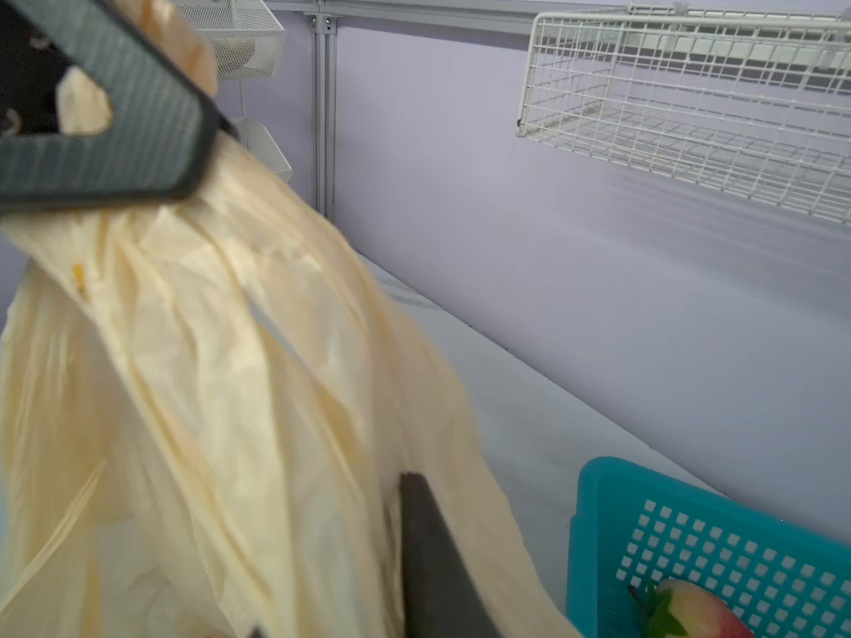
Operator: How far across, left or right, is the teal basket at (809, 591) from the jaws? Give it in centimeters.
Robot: right 30.5
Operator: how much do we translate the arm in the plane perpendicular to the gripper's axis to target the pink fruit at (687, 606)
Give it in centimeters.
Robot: right 22.3 and down 24.7
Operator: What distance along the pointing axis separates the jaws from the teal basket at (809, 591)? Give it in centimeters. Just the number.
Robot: 9.7
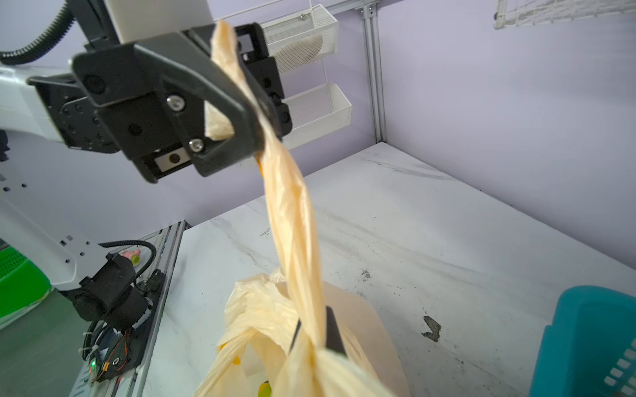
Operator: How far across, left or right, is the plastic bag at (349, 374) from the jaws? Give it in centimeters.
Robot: right 1.0
